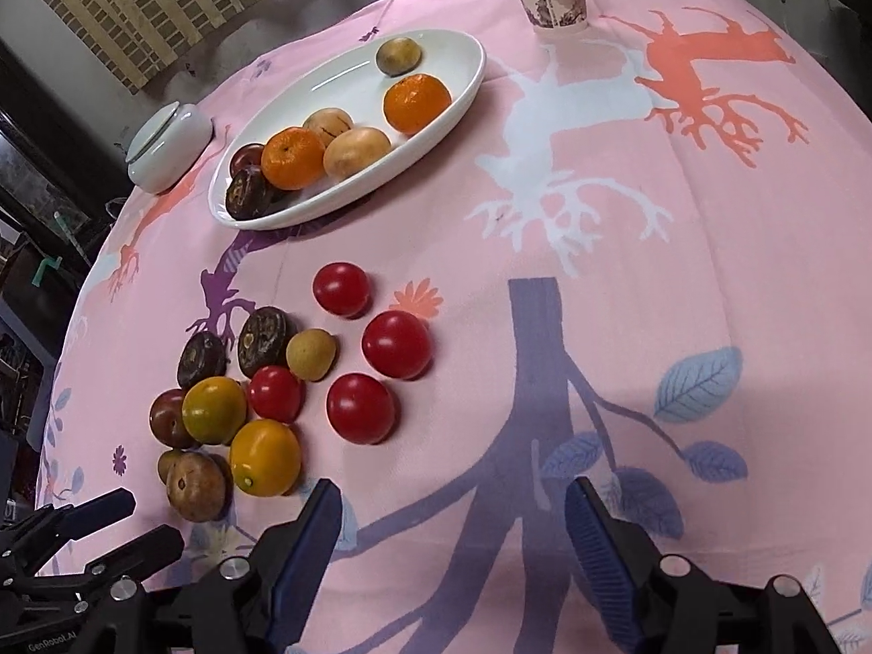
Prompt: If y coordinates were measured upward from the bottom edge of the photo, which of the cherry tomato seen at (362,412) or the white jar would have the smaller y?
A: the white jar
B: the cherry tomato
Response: B

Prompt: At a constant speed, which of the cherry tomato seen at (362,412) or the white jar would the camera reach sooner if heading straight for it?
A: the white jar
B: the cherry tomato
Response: B

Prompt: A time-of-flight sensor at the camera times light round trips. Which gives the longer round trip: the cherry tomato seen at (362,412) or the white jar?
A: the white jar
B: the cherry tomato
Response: A

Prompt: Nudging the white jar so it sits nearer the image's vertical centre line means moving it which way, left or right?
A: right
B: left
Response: A

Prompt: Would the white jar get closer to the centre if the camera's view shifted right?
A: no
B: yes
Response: A

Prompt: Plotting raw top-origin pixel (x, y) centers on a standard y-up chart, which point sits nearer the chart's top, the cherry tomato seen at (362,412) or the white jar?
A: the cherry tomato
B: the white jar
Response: A

